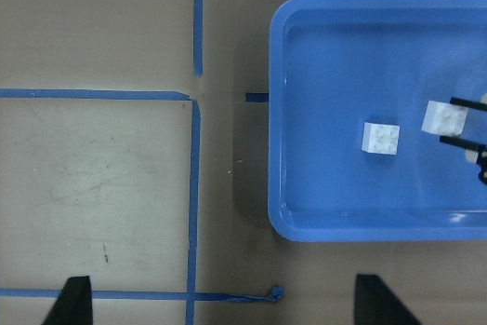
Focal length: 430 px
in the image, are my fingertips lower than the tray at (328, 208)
Yes
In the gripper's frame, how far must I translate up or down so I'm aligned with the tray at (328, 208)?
Down by 8.0cm
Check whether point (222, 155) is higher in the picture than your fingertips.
Yes
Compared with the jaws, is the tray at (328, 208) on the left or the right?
right
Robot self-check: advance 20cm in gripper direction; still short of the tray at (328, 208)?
Yes
